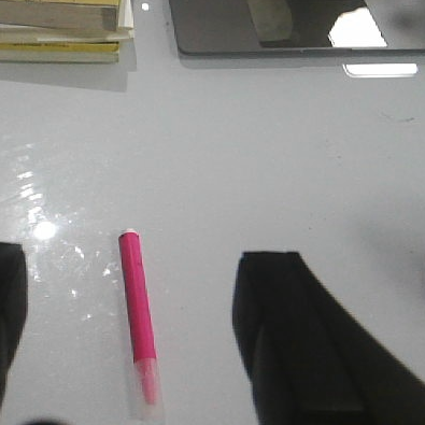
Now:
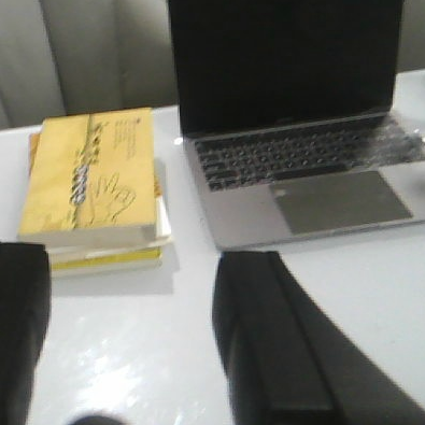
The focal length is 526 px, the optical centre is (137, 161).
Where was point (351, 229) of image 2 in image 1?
[322, 50]
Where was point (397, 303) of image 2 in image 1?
[353, 124]
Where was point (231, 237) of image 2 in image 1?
[197, 44]
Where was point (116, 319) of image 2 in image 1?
[64, 105]
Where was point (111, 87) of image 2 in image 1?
out of view
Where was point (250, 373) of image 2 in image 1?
on the gripper
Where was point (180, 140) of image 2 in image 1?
out of view
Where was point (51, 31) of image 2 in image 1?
out of view
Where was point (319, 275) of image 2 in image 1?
[280, 90]
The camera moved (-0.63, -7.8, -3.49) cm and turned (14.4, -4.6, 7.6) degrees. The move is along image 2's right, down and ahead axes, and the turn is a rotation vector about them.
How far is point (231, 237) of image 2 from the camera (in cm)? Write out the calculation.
Match in image 1: (197, 44)
Lens distortion: small
Corrected for the turn = (197, 44) rotated by (-14.4, 4.6, -7.6) degrees = (231, 168)
Shift in y = 168 − 237 = -69 px
Pixels from centre = 168 − 161 = 7 px
Depth = (focal length × move down − pixels from centre × move ahead) / shift = (526 × (-7.8) − 7 × (-3.49)) / (-69) = (-4102.8 − (-24.43)) / (-69) = -4078.37 / (-69) = 59.1 cm
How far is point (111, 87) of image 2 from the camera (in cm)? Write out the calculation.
Match in image 1: out of view, so can't triangulate
Depth ≈ 105.8 cm
